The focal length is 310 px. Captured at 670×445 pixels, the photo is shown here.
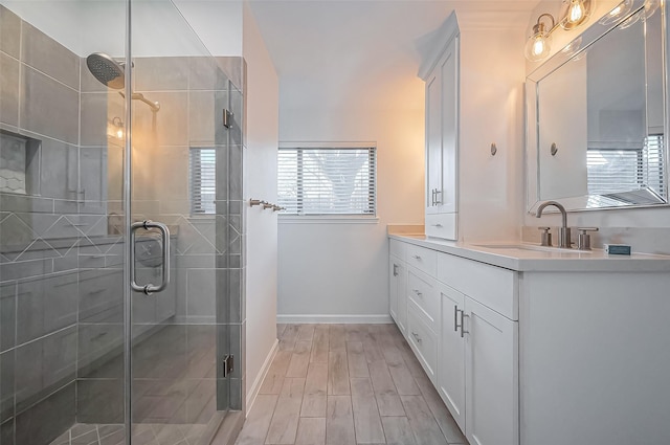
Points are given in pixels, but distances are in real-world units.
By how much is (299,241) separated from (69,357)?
210 cm

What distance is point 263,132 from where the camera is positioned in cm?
219

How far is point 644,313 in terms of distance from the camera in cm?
98

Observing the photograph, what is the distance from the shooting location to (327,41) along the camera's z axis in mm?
2127

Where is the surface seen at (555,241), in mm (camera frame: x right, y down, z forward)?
(1190, 102, 1674)

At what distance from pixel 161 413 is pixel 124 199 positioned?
36.7 inches

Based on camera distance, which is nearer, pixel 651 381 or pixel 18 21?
pixel 651 381

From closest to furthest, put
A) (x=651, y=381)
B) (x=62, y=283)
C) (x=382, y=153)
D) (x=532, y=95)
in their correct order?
1. (x=651, y=381)
2. (x=62, y=283)
3. (x=532, y=95)
4. (x=382, y=153)

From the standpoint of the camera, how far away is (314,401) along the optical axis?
71.9 inches

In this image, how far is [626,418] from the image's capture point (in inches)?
38.7

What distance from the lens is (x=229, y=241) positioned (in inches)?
67.6

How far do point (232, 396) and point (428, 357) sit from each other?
3.76ft

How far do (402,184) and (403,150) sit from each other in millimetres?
372

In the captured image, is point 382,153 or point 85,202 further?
point 382,153

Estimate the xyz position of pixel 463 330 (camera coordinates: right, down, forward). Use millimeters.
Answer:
(575, 484, 1391)

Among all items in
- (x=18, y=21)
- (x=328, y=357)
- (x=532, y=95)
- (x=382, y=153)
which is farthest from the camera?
(x=382, y=153)

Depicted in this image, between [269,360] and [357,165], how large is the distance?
6.86ft

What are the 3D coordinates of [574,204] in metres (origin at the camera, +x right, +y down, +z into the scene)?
(1.19, -0.09, 1.55)

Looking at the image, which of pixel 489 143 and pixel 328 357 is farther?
pixel 328 357

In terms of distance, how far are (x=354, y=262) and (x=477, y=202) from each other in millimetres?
1611

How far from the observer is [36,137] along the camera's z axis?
4.22ft

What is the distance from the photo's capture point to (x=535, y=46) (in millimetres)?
1681

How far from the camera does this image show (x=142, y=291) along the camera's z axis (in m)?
1.29
